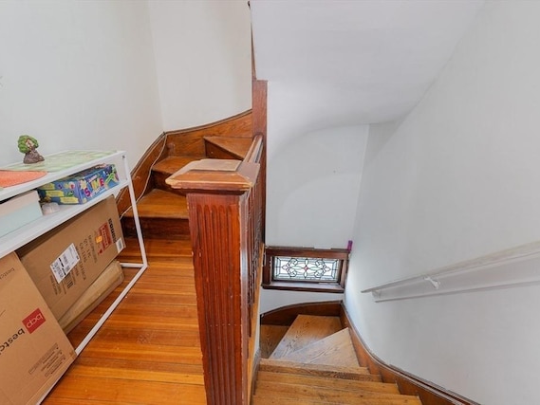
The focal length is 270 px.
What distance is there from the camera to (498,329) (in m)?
1.03

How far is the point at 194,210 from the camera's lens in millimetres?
622

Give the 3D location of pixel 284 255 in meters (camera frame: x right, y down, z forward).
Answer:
(0.17, 0.67, 3.38)

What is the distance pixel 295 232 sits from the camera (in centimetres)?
325

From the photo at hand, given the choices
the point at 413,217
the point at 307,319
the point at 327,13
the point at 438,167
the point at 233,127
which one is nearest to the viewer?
the point at 327,13

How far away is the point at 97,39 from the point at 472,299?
256 cm

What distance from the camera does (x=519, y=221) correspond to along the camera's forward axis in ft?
3.14

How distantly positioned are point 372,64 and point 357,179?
1598mm

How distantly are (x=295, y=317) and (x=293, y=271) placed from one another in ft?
2.12

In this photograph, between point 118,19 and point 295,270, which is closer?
point 118,19

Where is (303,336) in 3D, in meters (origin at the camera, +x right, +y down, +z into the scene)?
(0.40, 1.66, 3.36)

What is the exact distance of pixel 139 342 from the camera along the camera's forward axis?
1.31 meters

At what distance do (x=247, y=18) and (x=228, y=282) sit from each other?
7.92ft

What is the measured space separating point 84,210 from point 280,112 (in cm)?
128

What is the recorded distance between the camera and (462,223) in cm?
126

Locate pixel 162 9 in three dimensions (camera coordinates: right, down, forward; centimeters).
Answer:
(-94, -168, 229)

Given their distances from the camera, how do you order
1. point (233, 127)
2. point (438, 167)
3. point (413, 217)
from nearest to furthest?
point (438, 167), point (413, 217), point (233, 127)

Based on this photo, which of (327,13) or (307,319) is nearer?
(327,13)

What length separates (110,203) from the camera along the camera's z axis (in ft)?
4.93

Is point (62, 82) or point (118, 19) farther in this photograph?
point (118, 19)

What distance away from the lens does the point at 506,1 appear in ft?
3.42

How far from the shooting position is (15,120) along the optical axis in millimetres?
1252

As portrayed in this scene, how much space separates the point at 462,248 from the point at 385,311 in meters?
1.03
